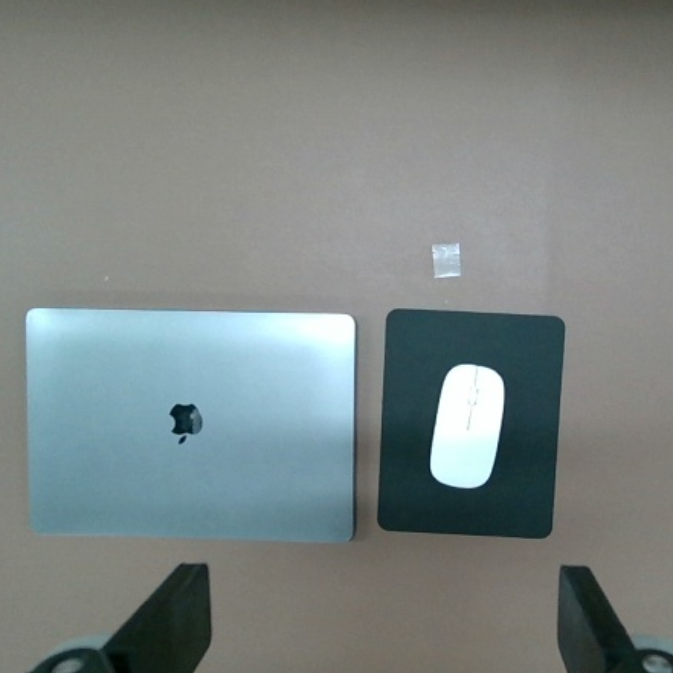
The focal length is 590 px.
### Would the mouse @ 473,391 slide through a gap that the silver laptop @ 182,425 only barely fits through?
Yes

### A cursor meant for the silver laptop @ 182,425 was placed on the mouse @ 473,391 by mistake. Which direction, as seen in this photo, corrects it: left or right?
Left

### If the mouse @ 473,391 and the silver laptop @ 182,425 swapped places, would the mouse @ 473,391 end up farther right in the picture?
No

### If the left arm grips the mouse @ 473,391 across its width and the right arm grips the silver laptop @ 182,425 the same way, which arm's gripper is open narrower, left arm or right arm?
Left arm

